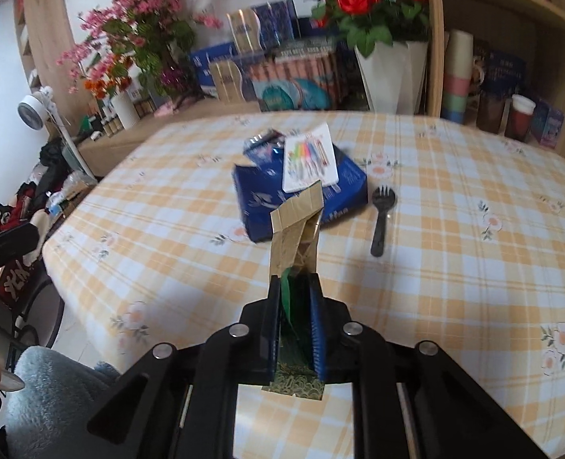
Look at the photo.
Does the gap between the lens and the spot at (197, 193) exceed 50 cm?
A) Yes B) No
B)
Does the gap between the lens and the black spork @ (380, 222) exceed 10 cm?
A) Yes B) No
A)
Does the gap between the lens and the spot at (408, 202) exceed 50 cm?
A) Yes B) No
B)
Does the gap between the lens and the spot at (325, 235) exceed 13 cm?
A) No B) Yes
B)
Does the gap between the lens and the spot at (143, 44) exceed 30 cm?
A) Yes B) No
A)
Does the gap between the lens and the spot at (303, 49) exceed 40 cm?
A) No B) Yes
B)
